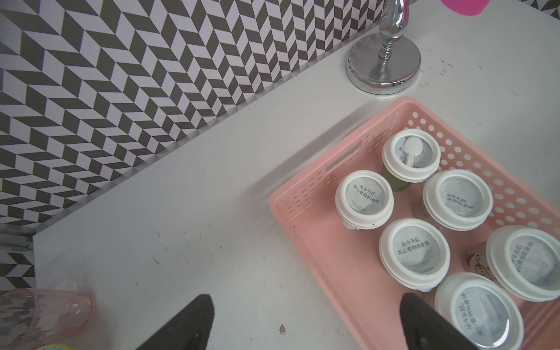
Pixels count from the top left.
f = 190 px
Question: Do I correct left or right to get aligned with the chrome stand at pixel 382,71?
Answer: right

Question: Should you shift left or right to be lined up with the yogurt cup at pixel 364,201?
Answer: right

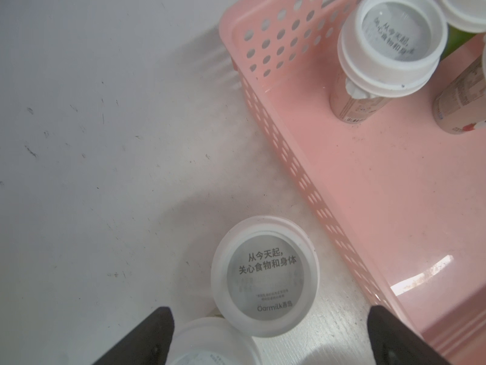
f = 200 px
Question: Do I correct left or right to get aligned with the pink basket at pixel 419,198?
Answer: right

